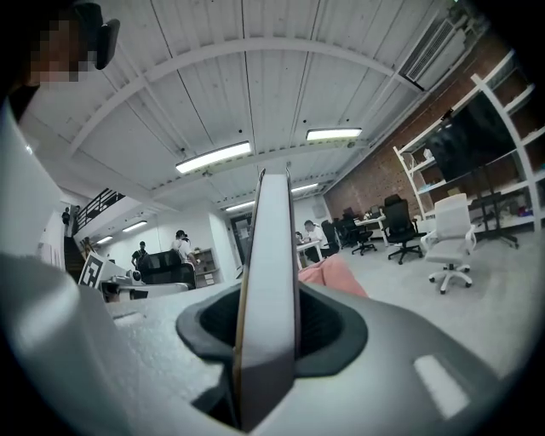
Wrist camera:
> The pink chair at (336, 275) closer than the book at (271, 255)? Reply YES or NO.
NO
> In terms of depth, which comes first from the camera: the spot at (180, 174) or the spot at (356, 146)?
Should be the spot at (180, 174).
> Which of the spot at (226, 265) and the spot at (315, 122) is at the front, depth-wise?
Looks like the spot at (315, 122).
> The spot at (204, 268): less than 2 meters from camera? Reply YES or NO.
NO
